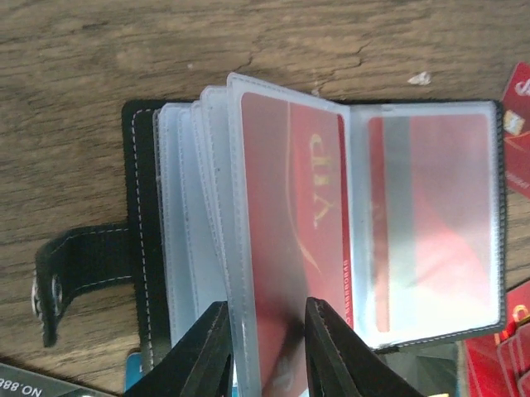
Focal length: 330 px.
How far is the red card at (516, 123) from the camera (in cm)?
15.3
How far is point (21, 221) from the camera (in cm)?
10.6
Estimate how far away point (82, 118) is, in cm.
10.8
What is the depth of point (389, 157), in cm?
12.4
